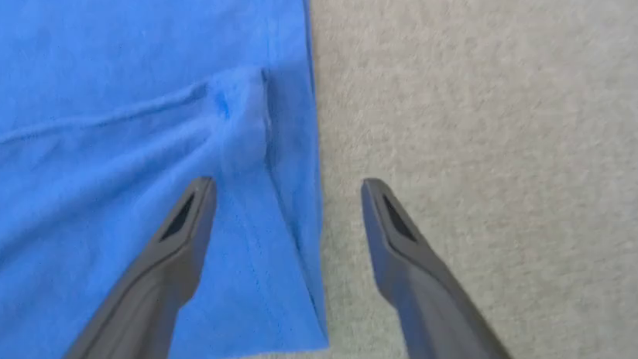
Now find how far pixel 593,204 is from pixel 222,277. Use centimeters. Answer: 15.9 cm
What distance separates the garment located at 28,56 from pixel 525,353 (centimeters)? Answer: 24.5 cm
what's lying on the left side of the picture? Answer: a piece of folded fabric
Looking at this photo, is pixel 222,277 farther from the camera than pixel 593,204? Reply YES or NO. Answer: NO
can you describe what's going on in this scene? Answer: a blue piece of cloth is lying on a plain beige-grey surface, with part of it folded over and a bit wrinkled. two dark gripper fingers reach in from the bottom, one over the cloth and the other over the bare surface, and they're held apart with nothing between them being gripped.
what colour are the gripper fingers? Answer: they're dark grey.
